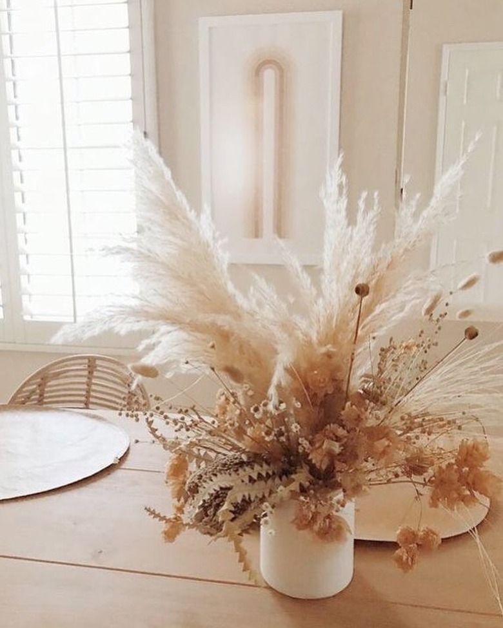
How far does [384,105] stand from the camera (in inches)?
97.9

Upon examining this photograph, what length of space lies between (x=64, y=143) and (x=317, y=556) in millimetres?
2132

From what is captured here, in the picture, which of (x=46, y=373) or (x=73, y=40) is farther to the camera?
(x=73, y=40)

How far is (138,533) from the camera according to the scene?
1.23 metres

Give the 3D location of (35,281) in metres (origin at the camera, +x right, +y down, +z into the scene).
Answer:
(-0.89, -0.13, 2.88)

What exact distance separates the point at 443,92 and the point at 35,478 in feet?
6.18

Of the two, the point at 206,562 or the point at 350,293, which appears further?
the point at 206,562

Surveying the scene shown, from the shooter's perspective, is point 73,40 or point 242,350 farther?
point 73,40

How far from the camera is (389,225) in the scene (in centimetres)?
257

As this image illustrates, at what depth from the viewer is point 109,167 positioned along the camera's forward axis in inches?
105

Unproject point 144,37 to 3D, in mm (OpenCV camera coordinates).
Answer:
(-398, -1025, 2570)

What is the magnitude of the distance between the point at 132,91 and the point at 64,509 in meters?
1.78

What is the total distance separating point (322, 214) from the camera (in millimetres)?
2596

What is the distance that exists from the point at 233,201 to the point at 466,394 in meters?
1.83

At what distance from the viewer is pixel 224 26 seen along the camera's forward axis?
8.23 feet

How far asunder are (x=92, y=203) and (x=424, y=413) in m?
2.06

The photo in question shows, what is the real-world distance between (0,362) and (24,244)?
55 cm

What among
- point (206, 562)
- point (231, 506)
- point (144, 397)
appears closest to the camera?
point (231, 506)

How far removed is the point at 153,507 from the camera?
1.32m

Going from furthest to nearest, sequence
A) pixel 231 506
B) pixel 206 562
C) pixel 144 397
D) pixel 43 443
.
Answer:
pixel 144 397 > pixel 43 443 > pixel 206 562 > pixel 231 506

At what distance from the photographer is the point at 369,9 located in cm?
241

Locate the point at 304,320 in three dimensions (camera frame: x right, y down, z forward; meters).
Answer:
(0.07, 0.01, 0.98)

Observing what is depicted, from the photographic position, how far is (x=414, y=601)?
1031 mm
